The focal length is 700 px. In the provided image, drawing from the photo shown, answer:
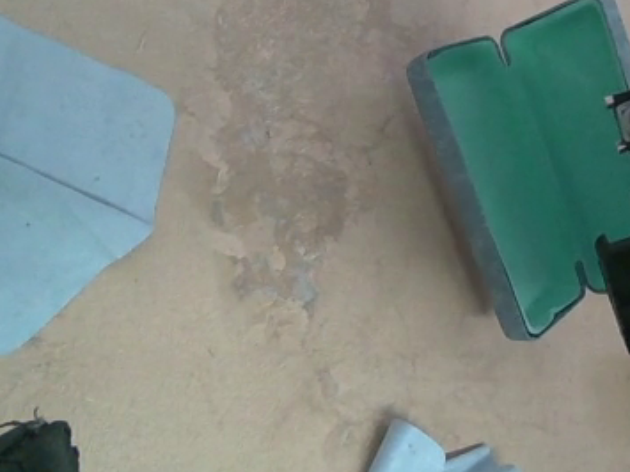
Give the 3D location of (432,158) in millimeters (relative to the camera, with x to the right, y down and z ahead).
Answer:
(68, -45, 398)

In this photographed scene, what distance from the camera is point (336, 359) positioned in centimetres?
32.3

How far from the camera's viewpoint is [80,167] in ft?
0.876

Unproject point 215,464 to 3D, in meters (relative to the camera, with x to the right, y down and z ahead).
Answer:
(-0.038, 0.087, 0.275)

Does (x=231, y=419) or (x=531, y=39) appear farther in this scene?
(x=531, y=39)

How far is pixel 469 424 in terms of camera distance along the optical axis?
1.206 ft

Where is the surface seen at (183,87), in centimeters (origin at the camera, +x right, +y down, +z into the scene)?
(-5.6, -6.4, 30.4)

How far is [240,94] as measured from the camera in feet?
1.058

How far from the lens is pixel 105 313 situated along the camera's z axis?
0.862ft

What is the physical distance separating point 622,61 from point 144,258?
9.83 inches

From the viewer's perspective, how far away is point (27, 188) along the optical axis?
0.830ft

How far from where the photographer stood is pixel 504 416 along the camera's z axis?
1.268ft

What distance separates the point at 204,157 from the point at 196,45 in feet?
0.173

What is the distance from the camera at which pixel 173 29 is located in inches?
12.11

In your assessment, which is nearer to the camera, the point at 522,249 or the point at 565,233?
the point at 522,249

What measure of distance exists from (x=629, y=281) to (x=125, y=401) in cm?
20.4

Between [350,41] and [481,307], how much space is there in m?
0.168

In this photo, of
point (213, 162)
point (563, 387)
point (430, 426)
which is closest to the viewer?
point (213, 162)

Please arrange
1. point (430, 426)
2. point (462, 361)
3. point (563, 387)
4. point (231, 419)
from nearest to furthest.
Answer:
point (231, 419) < point (430, 426) < point (462, 361) < point (563, 387)

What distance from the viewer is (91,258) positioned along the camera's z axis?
26.3 centimetres

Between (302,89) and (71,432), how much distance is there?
0.188m

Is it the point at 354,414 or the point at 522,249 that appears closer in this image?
the point at 354,414

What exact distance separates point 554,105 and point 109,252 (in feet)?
0.826
